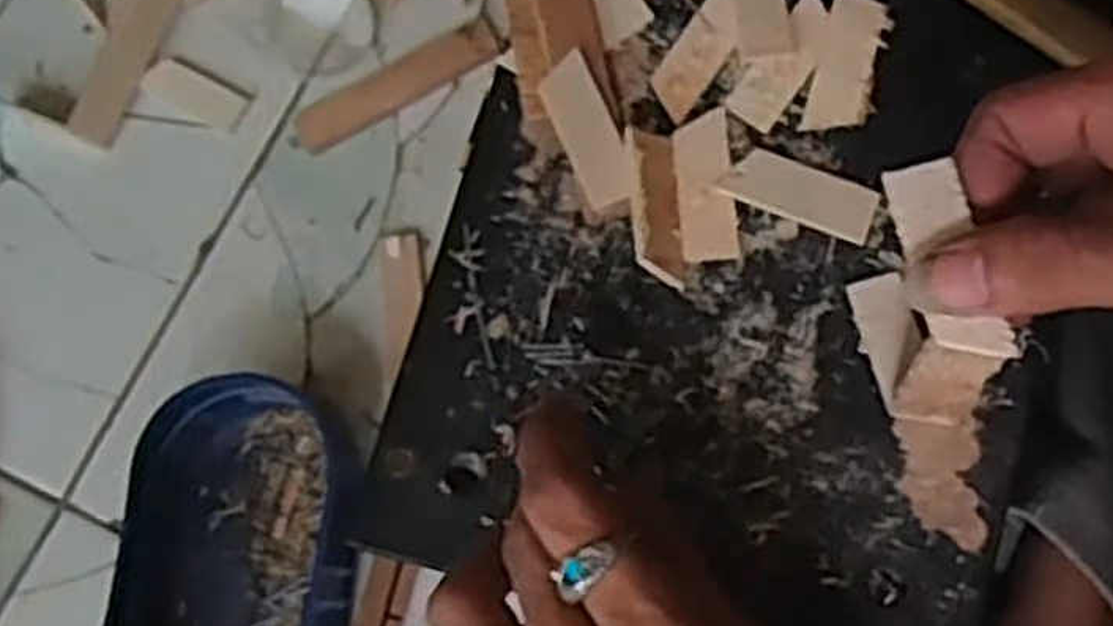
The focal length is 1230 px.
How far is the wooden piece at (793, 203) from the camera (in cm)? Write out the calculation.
Edges: (728, 168), (874, 224)
Actual span ≈ 5.2 cm
Span in pixels = √((874 - 728)² + (224 - 168)²) = 156 px
Depth = focal length · actual span / span in pixels = 1230 · 5.2 / 156 = 41.0 cm
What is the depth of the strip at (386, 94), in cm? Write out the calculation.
Edges: (296, 139), (496, 34)
Actual span ≈ 10.3 cm
Span in pixels = √((496 - 296)² + (139 - 34)²) = 226 px
Depth = focal length · actual span / span in pixels = 1230 · 10.3 / 226 = 56.1 cm
